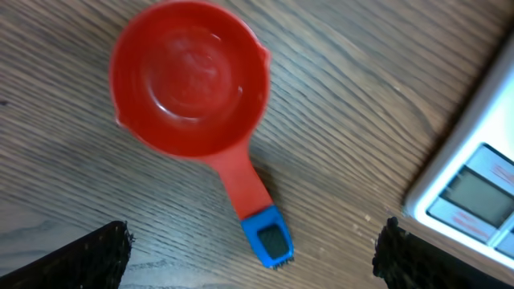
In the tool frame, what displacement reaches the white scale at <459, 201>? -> 13.3 cm to the right, then 3.5 cm down, then 6.5 cm forward.
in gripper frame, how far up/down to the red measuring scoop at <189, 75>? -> 4.7 cm up.
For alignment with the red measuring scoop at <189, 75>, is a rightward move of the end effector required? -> Nope.
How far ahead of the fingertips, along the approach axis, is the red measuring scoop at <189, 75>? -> Approximately 5.7 cm.
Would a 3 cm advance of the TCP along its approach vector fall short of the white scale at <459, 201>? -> Yep.
